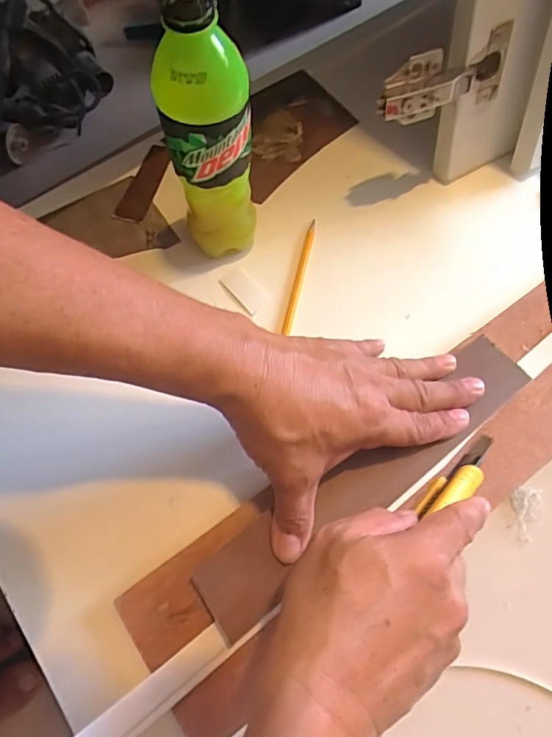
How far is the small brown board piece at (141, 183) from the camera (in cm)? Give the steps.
Endpoints: (164, 145), (121, 219)
Physical span ≈ 8.5 cm
Span in pixels = sqrt((164 - 121)^2 + (219 - 145)^2) = 86 px
Focal length ≈ 500 px
Depth = focal length * physical span / span in pixels = 500 * 8.5 / 86 = 49.4 cm
